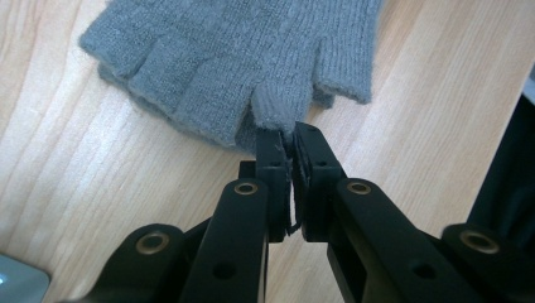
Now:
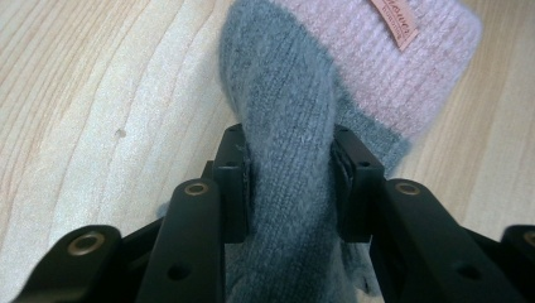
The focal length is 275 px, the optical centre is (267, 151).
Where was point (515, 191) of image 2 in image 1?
[429, 62]
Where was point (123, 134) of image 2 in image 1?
out of view
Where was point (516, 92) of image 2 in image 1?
out of view
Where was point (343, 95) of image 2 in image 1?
out of view
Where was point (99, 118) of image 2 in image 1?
out of view
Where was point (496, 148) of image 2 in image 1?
[420, 29]
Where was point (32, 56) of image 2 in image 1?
out of view
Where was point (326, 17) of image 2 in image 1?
out of view
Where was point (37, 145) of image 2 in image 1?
out of view
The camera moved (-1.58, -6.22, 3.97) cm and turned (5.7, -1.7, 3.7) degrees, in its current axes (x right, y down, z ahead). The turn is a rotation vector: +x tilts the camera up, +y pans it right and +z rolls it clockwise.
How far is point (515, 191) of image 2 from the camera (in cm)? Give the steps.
Match in image 1: (429, 62)
Lens distortion: small
Without the rotation = (429, 62) rotated by (-5.7, 1.7, -3.7) degrees = (430, 80)
Disparity in y = 80 − 191 = -111 px
Pixels from centre = 80 − 151 = -71 px
Depth = (focal length × move down − pixels from centre × move ahead) ÷ disparity = (275 × (-6.22) − (-71) × 3.97) ÷ (-111) = (-1710.5 − (-281.87)) ÷ (-111) = -1428.63 ÷ (-111) = 12.9 cm
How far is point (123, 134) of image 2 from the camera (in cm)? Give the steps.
Match in image 1: out of view, so can't triangulate
Depth by eye ≈ 11.5 cm
